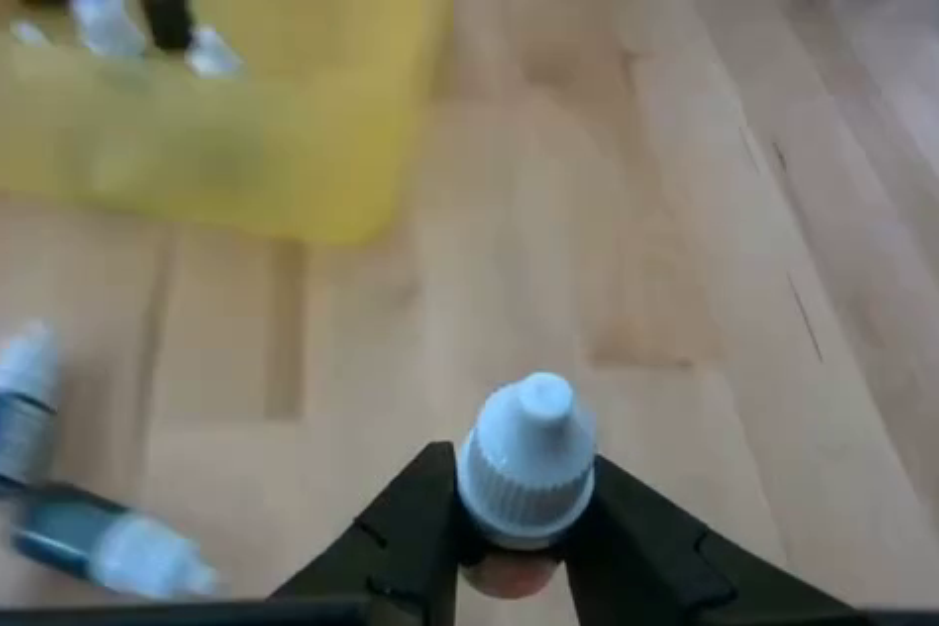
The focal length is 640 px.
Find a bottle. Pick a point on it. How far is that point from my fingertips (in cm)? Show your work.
Where the fingertips would meet: pixel (518, 474), depth ≈ 11.0 cm
Bottle: pixel (86, 535), depth ≈ 14.6 cm
Ahead = object depth − fingertip depth = 14.6 − 11.0 = 3.6 cm
Right of the fingertips ≈ -9.6 cm
Down from the fingertips ≈ 2.1 cm
Straight-line distance = √(ahead² + right² + down²) = √(3.6² + (-9.6)² + 2.1²) = 10.5 cm
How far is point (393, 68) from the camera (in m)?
0.264
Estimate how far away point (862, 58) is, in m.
0.291
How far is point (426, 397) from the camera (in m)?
0.190
